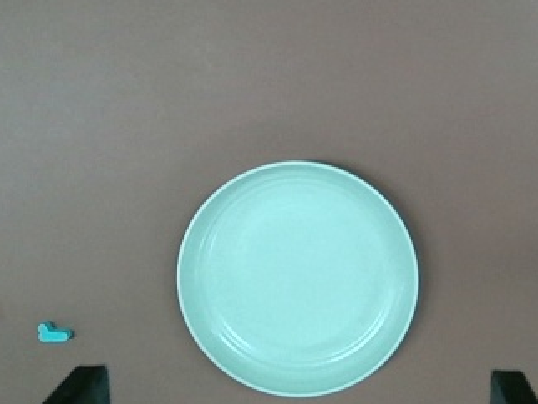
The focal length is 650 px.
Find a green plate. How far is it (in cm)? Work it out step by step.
Location: (298, 264)
Endpoints: (177, 279), (416, 279)
Apparent size = 416 - 177 = 239 px
Physical size: about 19.8 cm
Distance from the camera = focal length * physical size / apparent size = 650 * 19.8 / 239 = 53.8 cm
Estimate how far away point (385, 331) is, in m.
0.54
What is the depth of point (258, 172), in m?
0.53
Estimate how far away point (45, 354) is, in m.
0.57
